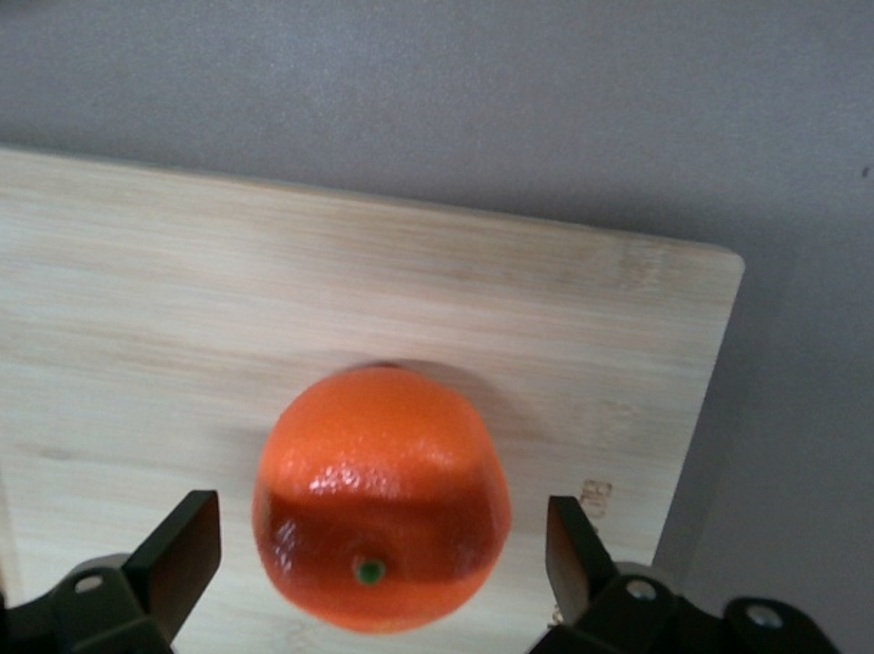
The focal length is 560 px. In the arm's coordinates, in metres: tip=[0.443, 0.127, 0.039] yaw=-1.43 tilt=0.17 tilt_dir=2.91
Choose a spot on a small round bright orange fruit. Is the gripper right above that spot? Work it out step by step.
Small round bright orange fruit: pixel (381, 504)
Where the gripper would land: (384, 526)
Offset right in the image: about 0.003 m
Offset up in the image: about 0.019 m
Image right, in the arm's axes = (cos(yaw), sin(yaw)) = (cos(-1.43), sin(-1.43)) = (0.140, -0.990)
Image up, in the arm's axes = (-sin(yaw), cos(yaw)) = (0.990, 0.140)
Move = offset right * image right + offset up * image up = 0.003 * (0.140, -0.990) + 0.019 * (0.990, 0.140) = (0.019, 0.000) m
Goal = tip + move = (0.443, 0.127) + (0.019, 0.000) = (0.462, 0.127) m
Distance to move = sqrt(0.019^2 + 0.000^2) = 0.019 m
Lined up (within 0.02 m)? 0.019 < 0.02, so yes
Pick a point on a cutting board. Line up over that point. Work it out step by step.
Cutting board: pixel (148, 310)
Where the gripper would land: (384, 526)
Offset right in the image: about -0.081 m
Offset up in the image: about 0.058 m
Image right, in the arm's axes = (cos(yaw), sin(yaw)) = (cos(-1.43), sin(-1.43)) = (0.140, -0.990)
Image up, in the arm's axes = (-sin(yaw), cos(yaw)) = (0.990, 0.140)
Move = offset right * image right + offset up * image up = -0.081 * (0.140, -0.990) + 0.058 * (0.990, 0.140) = (0.046, 0.088) m
Goal = tip + move = (0.443, 0.127) + (0.046, 0.088) = (0.489, 0.215) m
Distance to move = sqrt(0.046^2 + 0.088^2) = 0.099 m
Lined up already (within 0.02 m)? 0.099 >= 0.02, so no
